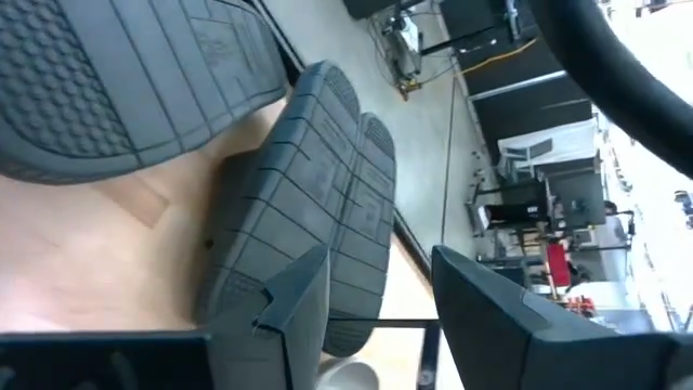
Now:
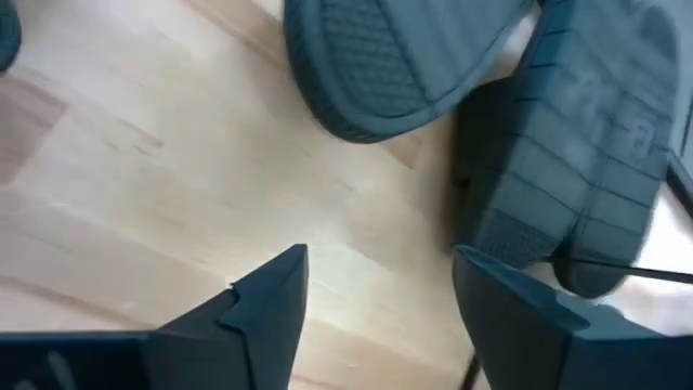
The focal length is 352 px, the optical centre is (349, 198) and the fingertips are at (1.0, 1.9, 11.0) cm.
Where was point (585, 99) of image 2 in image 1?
[320, 176]
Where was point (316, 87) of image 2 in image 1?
out of view
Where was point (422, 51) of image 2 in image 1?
[130, 103]
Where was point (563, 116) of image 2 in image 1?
[300, 187]
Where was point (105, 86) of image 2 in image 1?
out of view
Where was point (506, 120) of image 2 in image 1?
[248, 186]
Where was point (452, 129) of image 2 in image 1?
[208, 194]
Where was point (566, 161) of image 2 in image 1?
[305, 227]
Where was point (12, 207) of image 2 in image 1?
out of view
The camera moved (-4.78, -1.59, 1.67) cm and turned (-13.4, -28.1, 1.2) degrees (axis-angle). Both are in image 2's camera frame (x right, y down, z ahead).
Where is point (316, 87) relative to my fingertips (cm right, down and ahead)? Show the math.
Same point in image 1: out of view, so can't triangulate
Depth ≈ 13.0 cm
Right of the camera = (x - centre x) × depth / focal length = (316 - 349) × 13.0 / 352 = -1.2 cm
Down from the camera = (y - centre y) × depth / focal length = (87 - 198) × 13.0 / 352 = -4.1 cm
Offset = (right, down, depth) - fingertips = (-1.2, -4.1, 13.0) - (1.0, 1.9, 11.0) = (-2.2, -6.0, 2.0) cm
Between the fingers? no
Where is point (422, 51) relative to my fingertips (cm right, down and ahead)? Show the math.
Same point in image 1: (130, 103)
Lens distortion: small
Without the rotation = (130, 103) rotated by (13.4, 28.1, -1.2) degrees = (315, 32)
Shift in x = 315 - 422 = -107 px
Pixels from centre = 315 - 349 = -34 px
Depth = (focal length × move right - pixels from centre × move ahead) / shift = (352 × (-4.78) - (-34) × 1.67) / (-107) = (-1682.56 - (-56.78)) / (-107) = -1625.78 / (-107) = 15.2 cm
Right of the camera = (x - centre x) × depth / focal length = (422 - 349) × 15.2 / 352 = 3.2 cm
Down from the camera = (y - centre y) × depth / focal length = (51 - 198) × 15.2 / 352 = -6.3 cm
Offset = (right, down, depth) - fingertips = (3.2, -6.3, 15.2) - (1.0, 1.9, 11.0) = (2.2, -8.2, 4.2) cm
Between the fingers? no
